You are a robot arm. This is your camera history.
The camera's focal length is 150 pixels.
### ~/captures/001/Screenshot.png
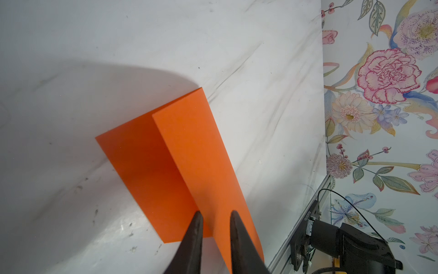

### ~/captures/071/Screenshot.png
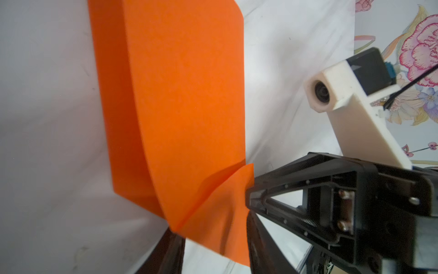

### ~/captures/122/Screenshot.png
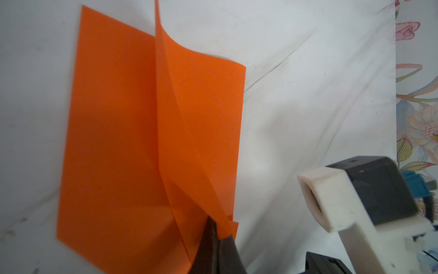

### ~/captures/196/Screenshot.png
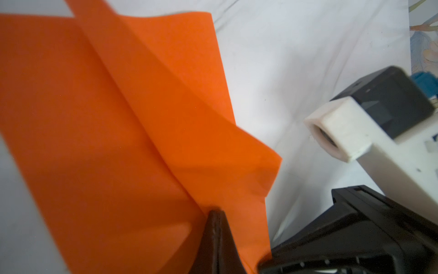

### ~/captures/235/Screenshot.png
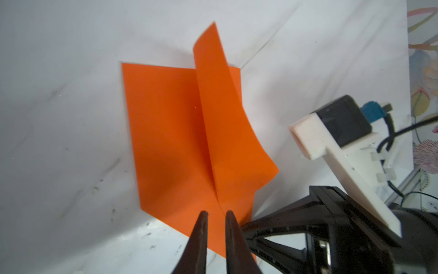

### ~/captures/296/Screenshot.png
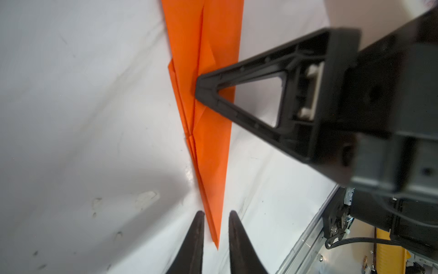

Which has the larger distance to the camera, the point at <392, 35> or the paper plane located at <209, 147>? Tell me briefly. Farther: the paper plane located at <209, 147>
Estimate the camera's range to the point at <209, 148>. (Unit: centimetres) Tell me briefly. The point at <209, 148> sits about 11.8 centimeters away.
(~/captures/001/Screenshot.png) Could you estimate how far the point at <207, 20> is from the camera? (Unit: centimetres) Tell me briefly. Looks like 16.7 centimeters.
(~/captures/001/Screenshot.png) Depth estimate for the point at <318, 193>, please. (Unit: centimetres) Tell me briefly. 48.7 centimeters from the camera.
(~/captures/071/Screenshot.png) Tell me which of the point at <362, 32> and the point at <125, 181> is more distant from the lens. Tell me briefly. That would be the point at <362, 32>.
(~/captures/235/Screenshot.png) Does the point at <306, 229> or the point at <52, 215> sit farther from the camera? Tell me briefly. The point at <306, 229> is the farther one.
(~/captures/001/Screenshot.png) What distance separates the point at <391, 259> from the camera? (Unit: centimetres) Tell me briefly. Estimated at 27.6 centimeters.
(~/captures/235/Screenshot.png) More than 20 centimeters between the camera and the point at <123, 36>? no
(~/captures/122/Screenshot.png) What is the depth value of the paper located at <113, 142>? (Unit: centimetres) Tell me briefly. It's about 7.7 centimeters away.
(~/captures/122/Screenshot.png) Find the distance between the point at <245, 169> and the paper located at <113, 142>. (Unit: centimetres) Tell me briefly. Just about 9.3 centimeters.
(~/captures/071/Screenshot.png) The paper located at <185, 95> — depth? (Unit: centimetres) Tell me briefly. It's about 8.3 centimeters away.
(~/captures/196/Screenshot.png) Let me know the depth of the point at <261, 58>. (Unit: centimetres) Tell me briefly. It's 11.7 centimeters away.
